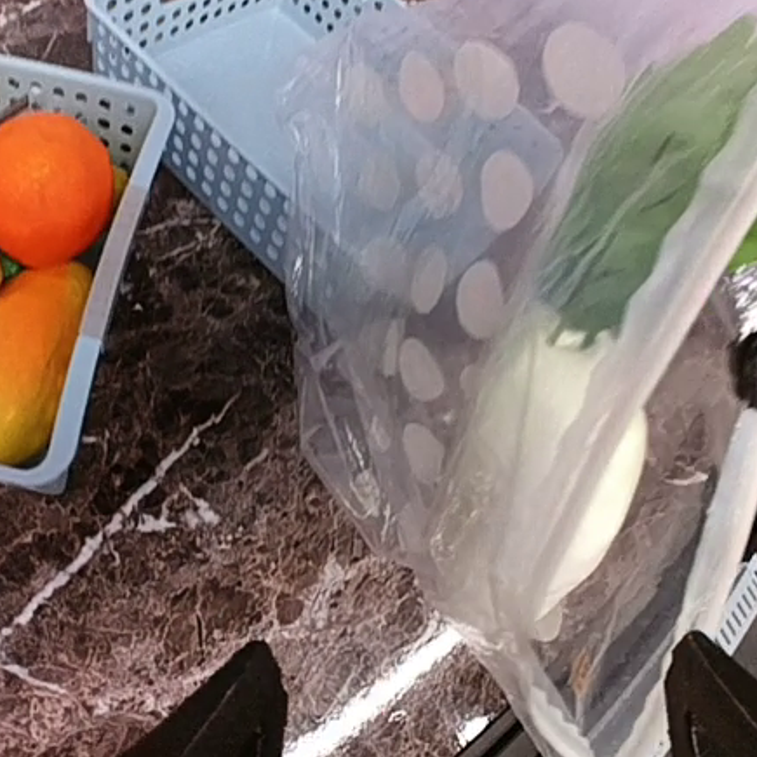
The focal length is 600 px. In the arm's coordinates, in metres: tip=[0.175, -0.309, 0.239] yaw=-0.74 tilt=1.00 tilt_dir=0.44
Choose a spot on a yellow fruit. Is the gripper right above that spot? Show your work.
Yellow fruit: pixel (4, 406)
Going straight down, the gripper lands at: (251, 642)
Gap right in the picture: about -0.133 m
Gap up in the picture: about 0.083 m
Picture right, in the arm's axes = (cos(yaw), sin(yaw)) = (cos(-0.74), sin(-0.74)) = (0.738, -0.674)
Picture up, in the arm's axes = (-sin(yaw), cos(yaw)) = (0.674, 0.738)
Move = gap right * picture right + gap up * picture up = -0.133 * (0.738, -0.674) + 0.083 * (0.674, 0.738) = (-0.042, 0.151) m
Target = tip + move = (0.175, -0.309) + (-0.042, 0.151) = (0.133, -0.158) m
Length of the move = sqrt((-0.042)^2 + 0.151^2) = 0.157 m
Lined up (within 0.02 m)? 0.157 >= 0.02, so no
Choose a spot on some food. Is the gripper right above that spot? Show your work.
Food: pixel (39, 174)
Going straight down, the gripper lands at: (251, 642)
Gap right in the picture: about -0.139 m
Gap up in the picture: about 0.168 m
Picture right, in the arm's axes = (cos(yaw), sin(yaw)) = (cos(-0.74), sin(-0.74)) = (0.738, -0.674)
Picture up, in the arm's axes = (-sin(yaw), cos(yaw)) = (0.674, 0.738)
Move = gap right * picture right + gap up * picture up = -0.139 * (0.738, -0.674) + 0.168 * (0.674, 0.738) = (0.011, 0.218) m
Target = tip + move = (0.175, -0.309) + (0.011, 0.218) = (0.186, -0.091) m
Length of the move = sqrt(0.011^2 + 0.218^2) = 0.218 m
Lined up (within 0.02 m)? 0.218 >= 0.02, so no
